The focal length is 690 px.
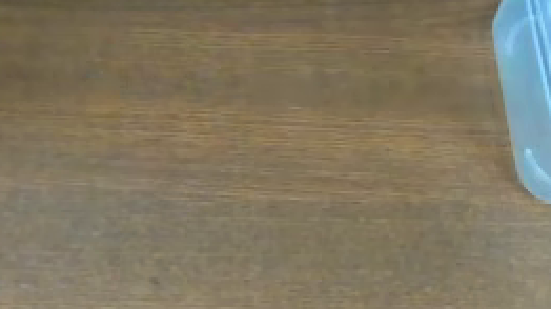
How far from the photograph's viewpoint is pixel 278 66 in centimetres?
37.3

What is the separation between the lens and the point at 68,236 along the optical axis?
1.134ft

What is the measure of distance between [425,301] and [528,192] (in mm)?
77

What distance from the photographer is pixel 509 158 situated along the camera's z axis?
1.153ft

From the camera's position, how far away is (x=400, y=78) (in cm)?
36.8

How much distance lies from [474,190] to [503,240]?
28mm

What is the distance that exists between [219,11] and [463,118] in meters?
0.147

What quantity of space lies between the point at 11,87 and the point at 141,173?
92 millimetres

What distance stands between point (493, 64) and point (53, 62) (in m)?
0.242

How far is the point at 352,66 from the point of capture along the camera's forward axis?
0.372 metres

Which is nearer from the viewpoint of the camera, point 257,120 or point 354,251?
point 354,251

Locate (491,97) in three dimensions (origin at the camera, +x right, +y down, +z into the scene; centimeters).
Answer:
(11.4, -3.0, 36.3)

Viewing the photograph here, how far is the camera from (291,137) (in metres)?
0.359

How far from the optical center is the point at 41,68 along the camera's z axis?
377mm

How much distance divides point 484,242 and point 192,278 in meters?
0.144

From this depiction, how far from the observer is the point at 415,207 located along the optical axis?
345 millimetres

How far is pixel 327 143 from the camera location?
0.357 meters

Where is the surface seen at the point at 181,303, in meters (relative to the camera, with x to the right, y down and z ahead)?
(-0.045, 0.072, 0.334)

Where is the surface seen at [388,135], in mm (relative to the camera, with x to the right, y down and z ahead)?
(58, -10, 358)

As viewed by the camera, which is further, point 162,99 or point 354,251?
point 162,99
